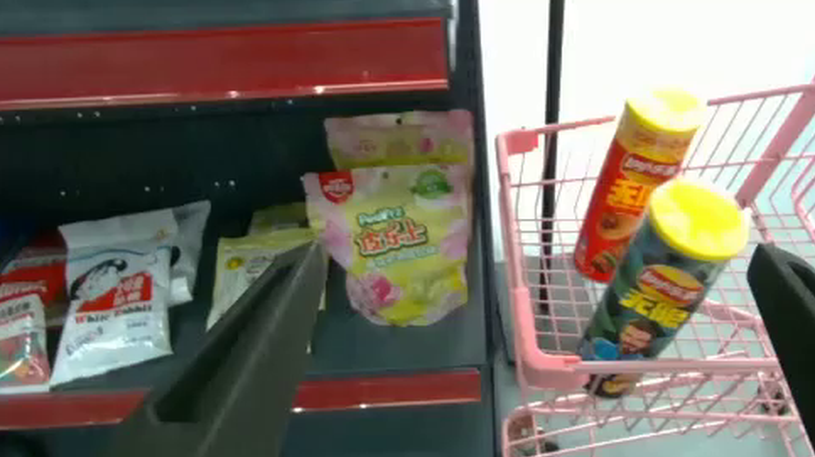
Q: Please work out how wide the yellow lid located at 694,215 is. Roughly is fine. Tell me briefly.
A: To fit around the yellow lid located at 694,215, the fingers should spread 3 in.
